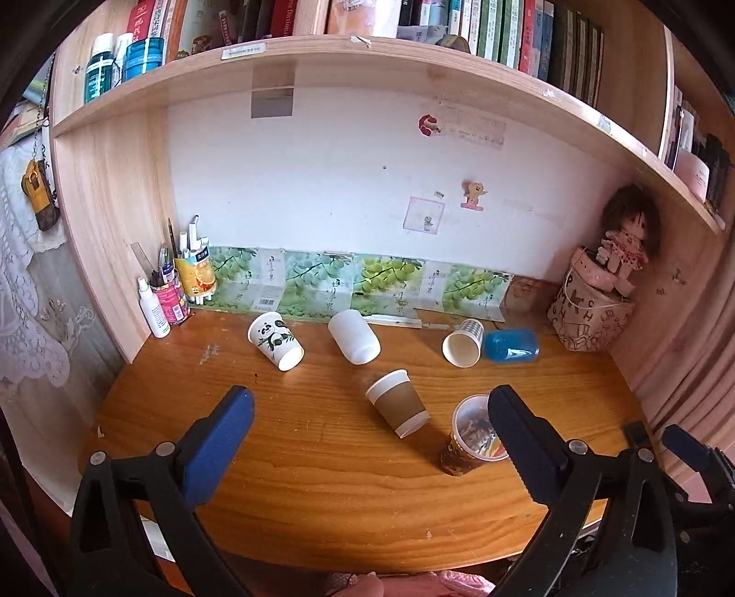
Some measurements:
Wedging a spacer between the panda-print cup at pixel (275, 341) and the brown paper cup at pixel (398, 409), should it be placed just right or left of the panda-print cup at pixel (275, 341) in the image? right
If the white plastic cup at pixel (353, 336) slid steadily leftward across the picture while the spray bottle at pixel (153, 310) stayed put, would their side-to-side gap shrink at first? yes
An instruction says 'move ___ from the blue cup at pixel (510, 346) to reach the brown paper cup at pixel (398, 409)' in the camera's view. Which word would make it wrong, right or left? right
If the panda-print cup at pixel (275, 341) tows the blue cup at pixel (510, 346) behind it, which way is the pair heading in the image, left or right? left
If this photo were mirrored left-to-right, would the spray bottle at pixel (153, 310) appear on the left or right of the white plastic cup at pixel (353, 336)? right
